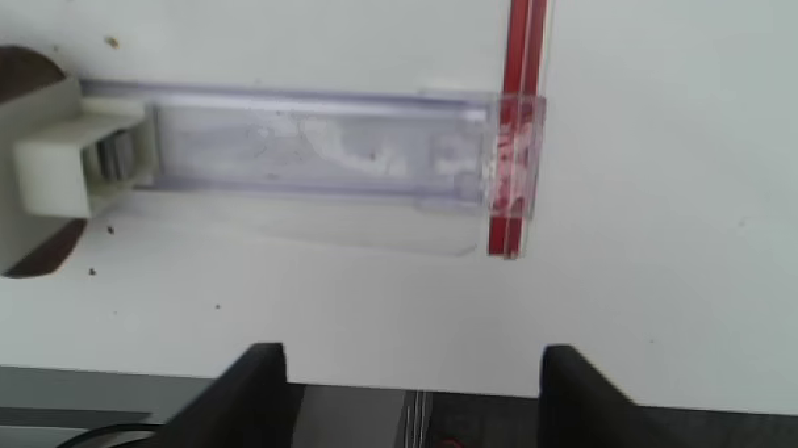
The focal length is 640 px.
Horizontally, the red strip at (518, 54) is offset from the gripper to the right.
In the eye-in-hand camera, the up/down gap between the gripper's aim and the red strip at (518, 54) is 50 millimetres up.
